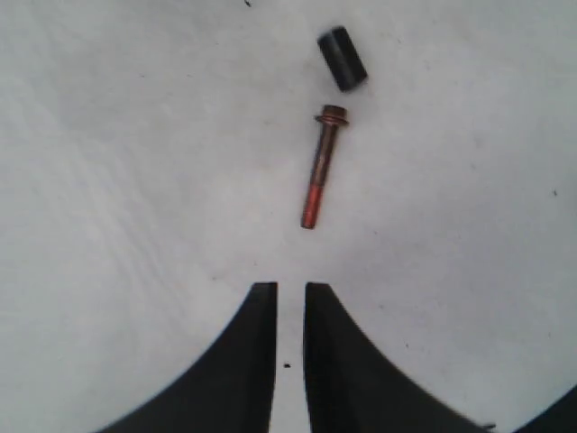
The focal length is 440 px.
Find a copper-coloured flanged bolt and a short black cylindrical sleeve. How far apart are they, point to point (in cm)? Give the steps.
Copper-coloured flanged bolt: pixel (324, 166), depth ≈ 27.3 cm
Short black cylindrical sleeve: pixel (343, 59), depth ≈ 26.4 cm
Offset across the image ≈ 6.4 cm
Depth offset = 27.3 - 26.4 = 0.9 cm
Straight-line distance = √(offset across the image² + depth offset²) = √(6.4² + 0.9²) = 6.5 cm
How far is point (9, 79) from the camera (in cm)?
26.3
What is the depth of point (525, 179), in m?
0.30
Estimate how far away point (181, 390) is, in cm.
6.9
